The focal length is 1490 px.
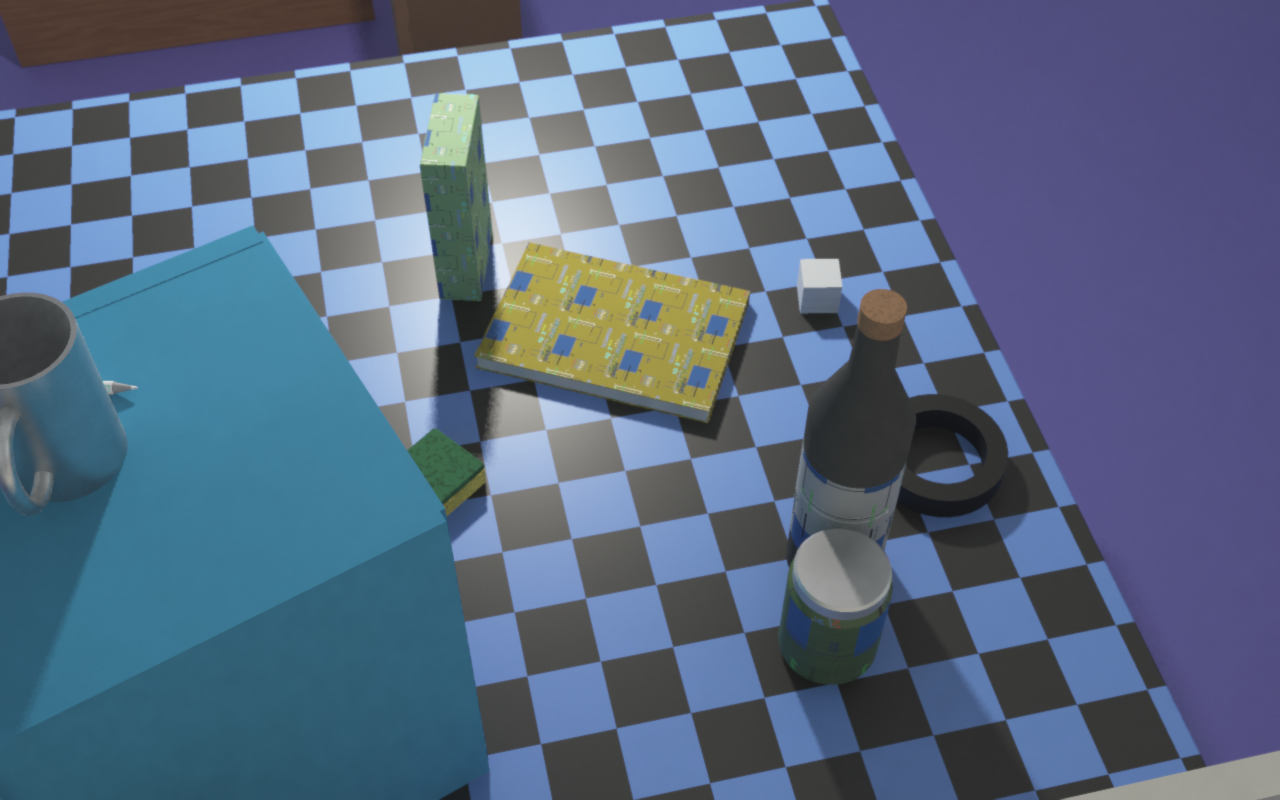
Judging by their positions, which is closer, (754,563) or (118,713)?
(118,713)

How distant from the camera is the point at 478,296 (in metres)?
1.36

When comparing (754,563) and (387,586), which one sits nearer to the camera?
(387,586)

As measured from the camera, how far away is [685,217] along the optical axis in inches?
56.39

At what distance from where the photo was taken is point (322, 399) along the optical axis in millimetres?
877

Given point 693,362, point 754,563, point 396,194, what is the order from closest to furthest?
point 754,563 < point 693,362 < point 396,194

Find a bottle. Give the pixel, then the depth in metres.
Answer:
(857, 434), 1.017 metres

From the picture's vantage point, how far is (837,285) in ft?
4.37

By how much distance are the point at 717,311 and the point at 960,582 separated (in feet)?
1.08

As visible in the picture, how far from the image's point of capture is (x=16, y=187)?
1.45 meters

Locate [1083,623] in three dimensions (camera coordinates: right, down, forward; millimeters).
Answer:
(345, 174, 1158)

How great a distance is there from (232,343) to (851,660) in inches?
19.62

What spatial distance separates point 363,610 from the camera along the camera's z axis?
0.84m

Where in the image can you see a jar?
[835,606]

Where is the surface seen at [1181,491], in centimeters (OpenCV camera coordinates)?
(83.3, 14.1, 228.6)

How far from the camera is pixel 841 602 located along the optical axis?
1.04 metres

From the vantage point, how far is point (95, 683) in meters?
0.76

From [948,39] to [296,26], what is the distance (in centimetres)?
129.9

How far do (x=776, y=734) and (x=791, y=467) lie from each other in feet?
0.80
